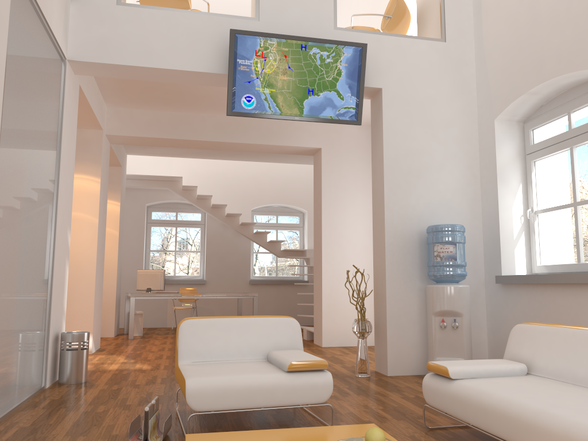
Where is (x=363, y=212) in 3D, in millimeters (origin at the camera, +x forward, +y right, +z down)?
(7837, 1065, -119)

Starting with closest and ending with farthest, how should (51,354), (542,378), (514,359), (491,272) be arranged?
(542,378), (514,359), (51,354), (491,272)

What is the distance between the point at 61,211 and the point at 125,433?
2.46 metres

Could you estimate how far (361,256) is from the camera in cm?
774

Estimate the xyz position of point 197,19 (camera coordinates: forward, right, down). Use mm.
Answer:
(5106, -964, -2018)

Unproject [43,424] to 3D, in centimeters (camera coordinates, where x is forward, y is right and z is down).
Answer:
(327, -161, 131)

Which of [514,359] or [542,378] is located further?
[514,359]

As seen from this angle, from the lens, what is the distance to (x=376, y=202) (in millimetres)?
5498

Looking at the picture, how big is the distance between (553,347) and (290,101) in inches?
128

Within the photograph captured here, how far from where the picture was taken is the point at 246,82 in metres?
4.98

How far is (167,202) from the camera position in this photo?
450 inches

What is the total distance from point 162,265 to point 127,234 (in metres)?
2.28

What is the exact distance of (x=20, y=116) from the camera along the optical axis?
11.7ft

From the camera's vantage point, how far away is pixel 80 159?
6858 mm

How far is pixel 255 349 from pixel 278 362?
1.19 feet

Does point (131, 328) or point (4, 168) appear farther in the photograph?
point (131, 328)

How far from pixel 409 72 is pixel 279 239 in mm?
8566

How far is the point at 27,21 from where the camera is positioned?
3664mm

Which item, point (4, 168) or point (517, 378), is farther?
point (4, 168)

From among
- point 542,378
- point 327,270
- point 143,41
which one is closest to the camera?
point 542,378

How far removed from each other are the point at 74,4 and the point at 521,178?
478 cm

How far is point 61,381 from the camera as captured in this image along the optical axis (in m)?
4.61

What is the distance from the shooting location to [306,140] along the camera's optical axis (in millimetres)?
7789
